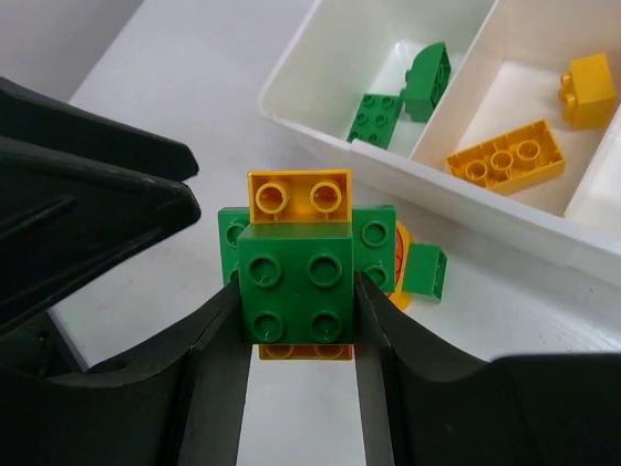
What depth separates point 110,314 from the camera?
1.335ft

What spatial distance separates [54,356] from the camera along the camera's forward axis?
409 millimetres

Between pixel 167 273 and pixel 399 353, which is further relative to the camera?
pixel 167 273

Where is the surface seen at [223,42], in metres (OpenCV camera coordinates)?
(-0.090, -0.197, 0.449)

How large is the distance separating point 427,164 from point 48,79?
548 mm

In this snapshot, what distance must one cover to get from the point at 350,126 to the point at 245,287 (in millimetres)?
257

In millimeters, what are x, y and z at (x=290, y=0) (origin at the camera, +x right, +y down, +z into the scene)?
(-20, -230, 427)

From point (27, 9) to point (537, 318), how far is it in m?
0.631

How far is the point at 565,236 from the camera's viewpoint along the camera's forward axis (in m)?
0.182

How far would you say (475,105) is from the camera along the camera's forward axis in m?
0.295

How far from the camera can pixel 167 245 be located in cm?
40.1

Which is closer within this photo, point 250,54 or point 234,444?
point 234,444

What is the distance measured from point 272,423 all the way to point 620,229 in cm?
25.6

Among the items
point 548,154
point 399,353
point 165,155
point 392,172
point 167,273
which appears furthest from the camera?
point 167,273

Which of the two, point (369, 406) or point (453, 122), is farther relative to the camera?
point (453, 122)

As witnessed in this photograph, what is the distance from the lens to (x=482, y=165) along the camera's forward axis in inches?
10.71

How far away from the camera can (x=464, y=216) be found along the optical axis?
0.841 feet

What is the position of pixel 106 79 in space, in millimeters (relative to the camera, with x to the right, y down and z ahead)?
(-242, -183, 518)

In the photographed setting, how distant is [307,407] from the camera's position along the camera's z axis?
303 millimetres

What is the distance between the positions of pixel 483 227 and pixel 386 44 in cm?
17.6

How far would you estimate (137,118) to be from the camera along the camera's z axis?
1.548 feet

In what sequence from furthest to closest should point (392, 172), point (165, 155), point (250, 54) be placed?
point (250, 54) → point (392, 172) → point (165, 155)

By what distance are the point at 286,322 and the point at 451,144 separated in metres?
0.214
